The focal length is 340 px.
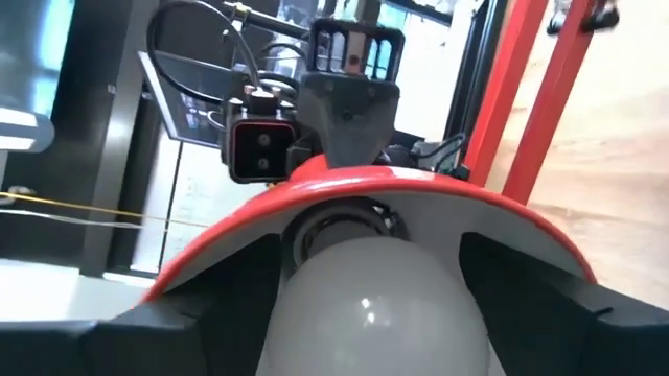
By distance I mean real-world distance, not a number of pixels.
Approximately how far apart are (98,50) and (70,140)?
368 mm

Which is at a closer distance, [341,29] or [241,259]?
[241,259]

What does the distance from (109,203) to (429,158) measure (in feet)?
4.346

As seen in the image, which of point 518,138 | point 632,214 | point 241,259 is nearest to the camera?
point 241,259

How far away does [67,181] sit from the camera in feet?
4.382

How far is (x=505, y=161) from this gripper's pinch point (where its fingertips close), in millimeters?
472

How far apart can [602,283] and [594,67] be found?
0.245 metres

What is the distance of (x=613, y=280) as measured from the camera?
1.063ft

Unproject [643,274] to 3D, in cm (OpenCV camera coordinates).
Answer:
(27.1, 7.6, 30.0)

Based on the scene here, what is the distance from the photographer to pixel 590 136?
1.243 ft

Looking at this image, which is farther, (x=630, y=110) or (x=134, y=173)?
(x=134, y=173)

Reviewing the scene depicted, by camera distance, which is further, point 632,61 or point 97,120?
point 97,120

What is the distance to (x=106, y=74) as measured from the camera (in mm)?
1316

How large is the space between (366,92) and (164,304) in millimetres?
156

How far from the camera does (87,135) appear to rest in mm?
1330

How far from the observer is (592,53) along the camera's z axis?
0.397m

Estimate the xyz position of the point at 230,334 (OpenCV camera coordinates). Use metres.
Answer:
(-0.023, 0.030, 0.071)

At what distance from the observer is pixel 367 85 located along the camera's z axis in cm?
19.0

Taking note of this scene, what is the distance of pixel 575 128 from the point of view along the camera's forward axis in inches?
15.71

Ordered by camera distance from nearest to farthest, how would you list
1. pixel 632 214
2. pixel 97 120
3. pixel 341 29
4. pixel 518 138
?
1. pixel 341 29
2. pixel 632 214
3. pixel 518 138
4. pixel 97 120

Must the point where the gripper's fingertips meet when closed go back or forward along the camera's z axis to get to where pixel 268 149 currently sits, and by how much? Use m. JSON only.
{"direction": "forward", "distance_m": 0.130}

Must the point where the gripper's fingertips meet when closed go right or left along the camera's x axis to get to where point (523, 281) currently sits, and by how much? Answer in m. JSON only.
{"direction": "right", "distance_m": 0.030}

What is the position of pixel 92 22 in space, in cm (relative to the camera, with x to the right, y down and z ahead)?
(-94.7, -64.0, 128.4)

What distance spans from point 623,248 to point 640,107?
0.461 ft

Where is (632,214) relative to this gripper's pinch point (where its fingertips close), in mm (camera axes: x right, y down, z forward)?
(267, 5, 209)

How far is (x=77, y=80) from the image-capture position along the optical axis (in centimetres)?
129.9

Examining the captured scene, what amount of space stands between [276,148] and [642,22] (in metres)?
0.399
